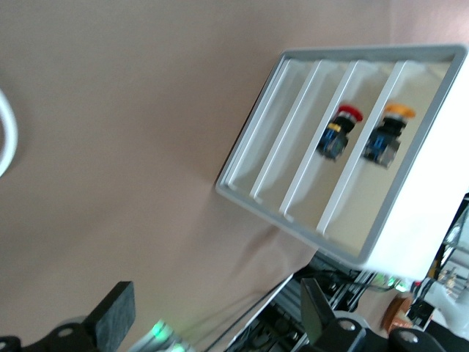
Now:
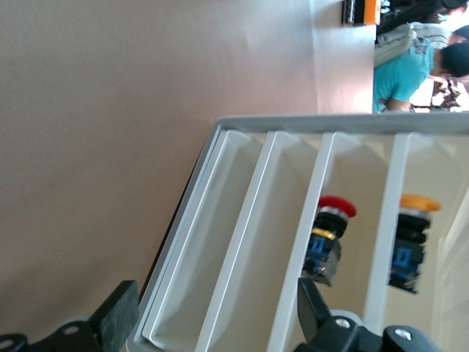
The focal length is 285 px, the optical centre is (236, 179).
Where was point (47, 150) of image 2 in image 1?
[182, 68]
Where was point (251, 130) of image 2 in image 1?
[306, 59]
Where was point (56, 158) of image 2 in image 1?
[186, 73]
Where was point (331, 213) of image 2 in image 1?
[344, 117]
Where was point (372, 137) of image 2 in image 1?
[386, 65]
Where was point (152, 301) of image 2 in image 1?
[231, 165]
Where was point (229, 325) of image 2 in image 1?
[273, 180]
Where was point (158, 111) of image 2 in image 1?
[241, 46]
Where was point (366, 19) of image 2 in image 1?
out of view
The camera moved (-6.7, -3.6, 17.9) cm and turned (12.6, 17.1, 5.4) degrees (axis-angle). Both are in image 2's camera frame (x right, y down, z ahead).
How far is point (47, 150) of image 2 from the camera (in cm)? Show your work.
Same point in image 1: (182, 68)
Lens distortion: small
Without the rotation = (182, 68) rotated by (-12.6, -17.1, -5.4) degrees = (84, 138)
Disparity in x = 84 − 47 = 37 px
Pixels from centre = 84 − 236 = -152 px
Depth = (focal length × move right − pixels from centre × move ahead) / disparity = (285 × (-6.7) − (-152) × 17.9) / 37 = (-1909.5 − (-2720.8)) / 37 = 811.3 / 37 = 21.9 cm
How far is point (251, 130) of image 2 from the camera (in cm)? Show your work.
Same point in image 1: (306, 59)
Lens distortion: small
Without the rotation = (306, 59) rotated by (-12.6, -17.1, -5.4) degrees = (210, 128)
Disparity in x = 210 − 251 = -41 px
Pixels from centre = 210 − 236 = -26 px
Depth = (focal length × move right − pixels from centre × move ahead) / disparity = (285 × (-6.7) − (-26) × 17.9) / (-41) = (-1909.5 − (-465.4)) / (-41) = -1444.1 / (-41) = 35.2 cm
